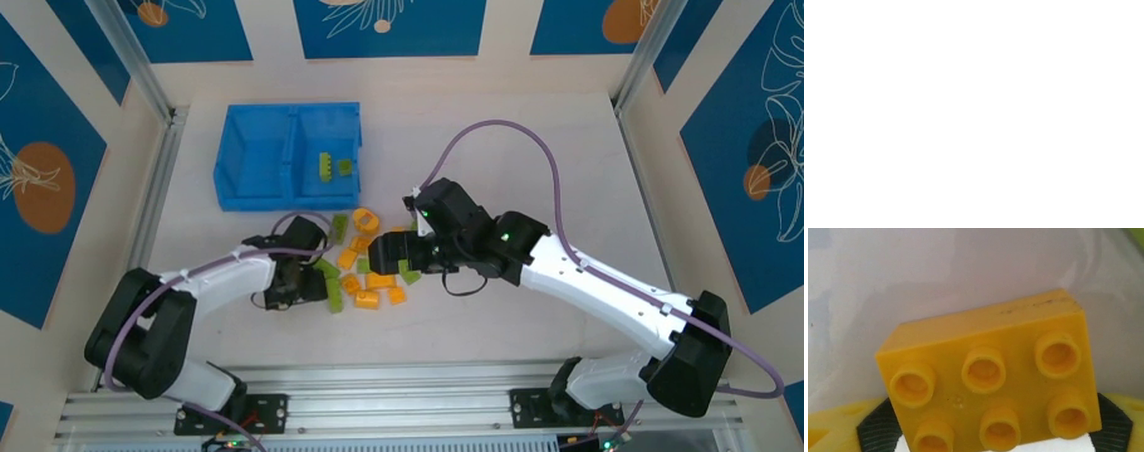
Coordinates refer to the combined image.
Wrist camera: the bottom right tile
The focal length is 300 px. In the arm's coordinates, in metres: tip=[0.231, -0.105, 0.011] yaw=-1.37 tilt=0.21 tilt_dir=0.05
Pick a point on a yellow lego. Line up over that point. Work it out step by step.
Yellow lego: at (992, 379)
Where the gripper would land: (993, 406)
Offset right in the image ≈ -0.001 m
Offset up in the image ≈ 0.022 m
Image right, in the arm's axes = (cos(yaw), sin(yaw)) = (cos(-1.37), sin(-1.37)) = (0.199, -0.980)
Image up, in the arm's axes = (-sin(yaw), cos(yaw)) = (0.980, 0.199)
Move = offset right × image right + offset up × image up = -0.001 × (0.199, -0.980) + 0.022 × (0.980, 0.199) = (0.021, 0.005) m
New position = tip + move = (0.231, -0.105) + (0.021, 0.005) = (0.252, -0.100) m
Distance to move = √(0.021² + 0.005²) = 0.022 m
Already lined up (within 0.02 m)? 0.022 ≥ 0.02, so no
